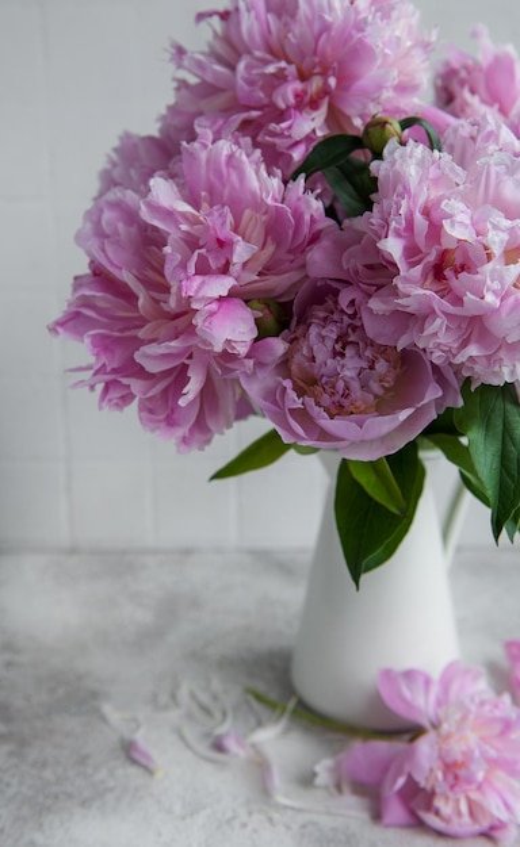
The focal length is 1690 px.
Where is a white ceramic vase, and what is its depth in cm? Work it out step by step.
Pixel: (375, 616)
Edge pixels: (327, 716), (427, 462)
Span in pixels = √((427 - 327)² + (716 - 462)²) = 273 px
Physical span ≈ 16.9 cm
Depth = focal length · physical span / span in pixels = 1690 · 16.9 / 273 = 104.6 cm
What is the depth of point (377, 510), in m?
0.936
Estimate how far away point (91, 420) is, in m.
1.334
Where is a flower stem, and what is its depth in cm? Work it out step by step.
Pixel: (327, 721)
Edge pixels: (245, 692), (400, 740)
Span in pixels = √((400 - 245)² + (740 - 692)²) = 162 px
Physical span ≈ 10.3 cm
Depth = focal length · physical span / span in pixels = 1690 · 10.3 / 162 = 107.5 cm
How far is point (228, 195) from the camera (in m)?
0.849
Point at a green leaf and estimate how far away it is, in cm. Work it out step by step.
Pixel: (373, 517)
Edge pixels: (348, 568), (412, 441)
Span in pixels = √((412 - 348)² + (568 - 441)²) = 142 px
Physical span ≈ 7.9 cm
Depth = focal length · physical span / span in pixels = 1690 · 7.9 / 142 = 94.0 cm
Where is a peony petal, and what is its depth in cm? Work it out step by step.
Pixel: (408, 694)
Edge pixels: (382, 670), (431, 716)
Span in pixels = √((431 - 382)² + (716 - 670)²) = 67 px
Physical span ≈ 4.0 cm
Depth = focal length · physical span / span in pixels = 1690 · 4.0 / 67 = 100.9 cm
